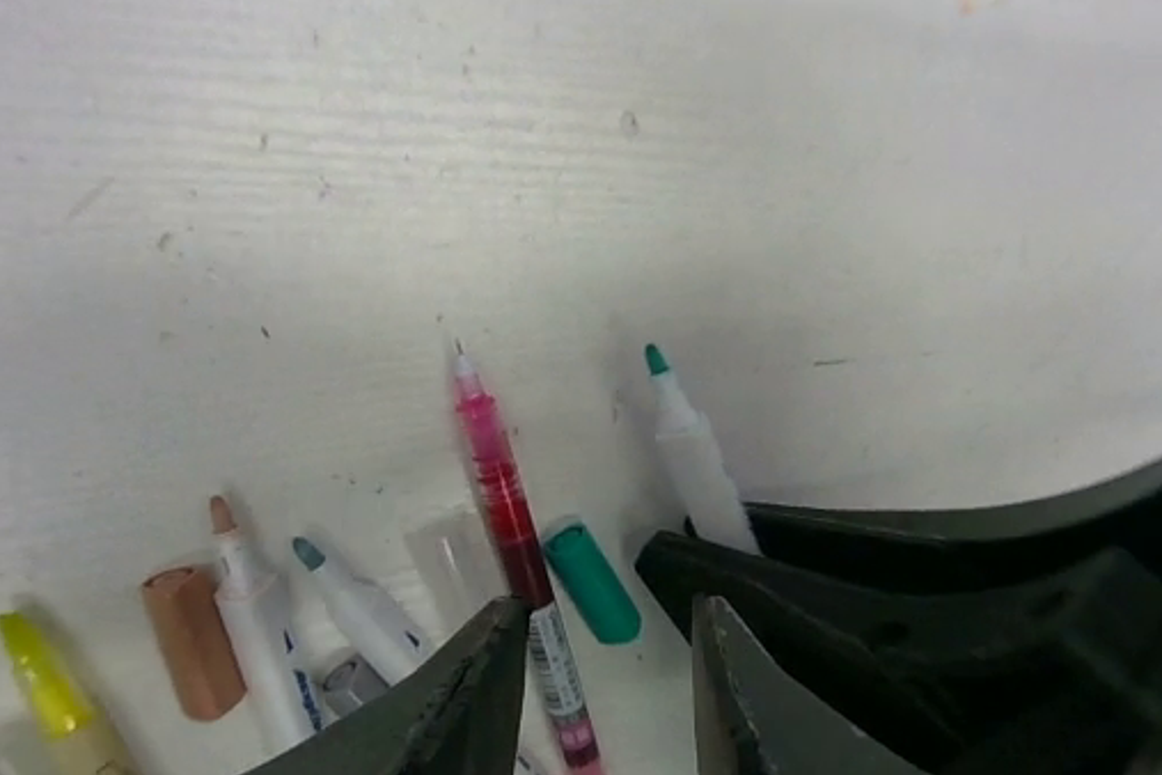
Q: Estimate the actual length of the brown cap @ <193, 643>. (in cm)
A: 3.3 centimetres
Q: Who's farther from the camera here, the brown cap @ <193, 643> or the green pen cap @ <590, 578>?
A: the green pen cap
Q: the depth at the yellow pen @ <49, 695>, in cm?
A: 17.2 centimetres
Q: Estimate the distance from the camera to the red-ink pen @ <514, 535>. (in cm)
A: 20.7 centimetres
